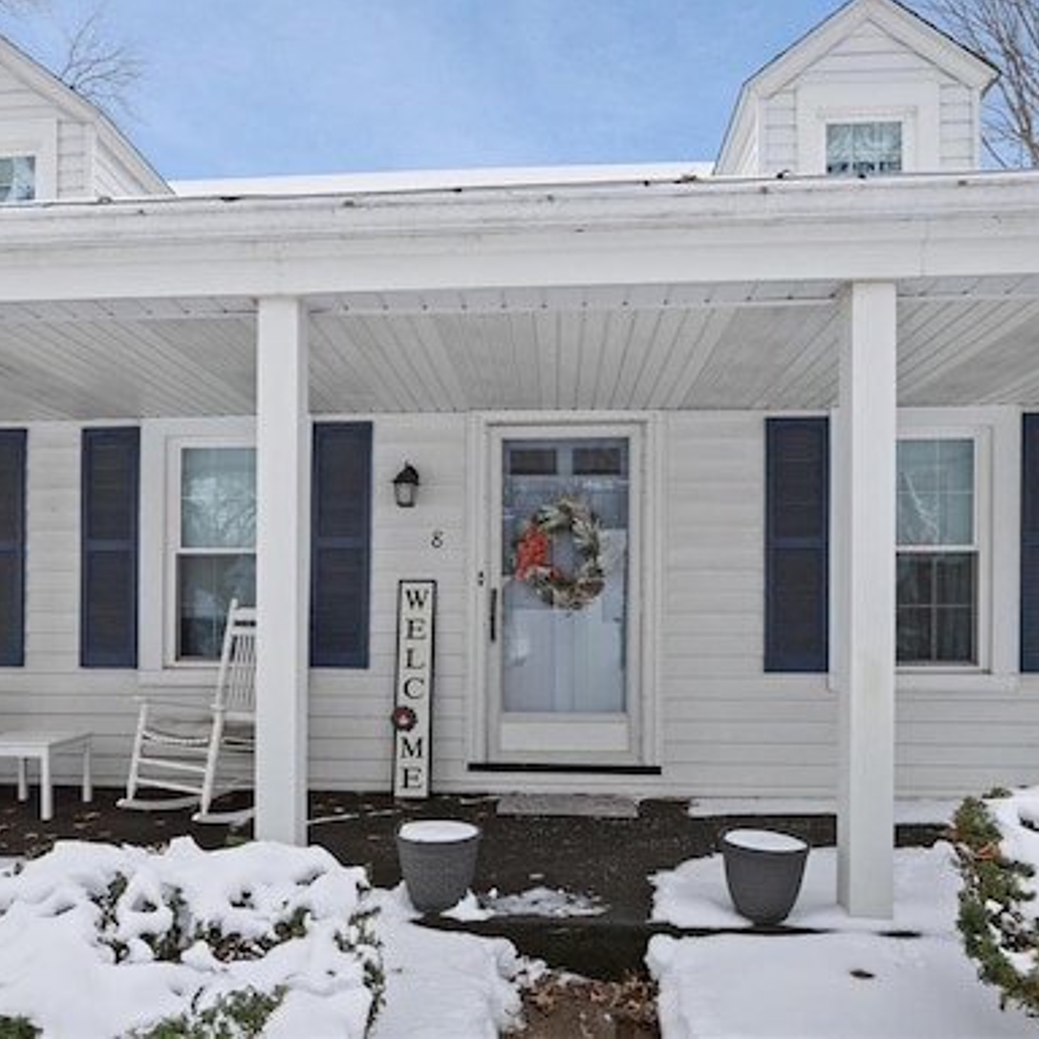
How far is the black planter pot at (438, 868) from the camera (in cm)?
344.9
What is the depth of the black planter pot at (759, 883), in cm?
329.1
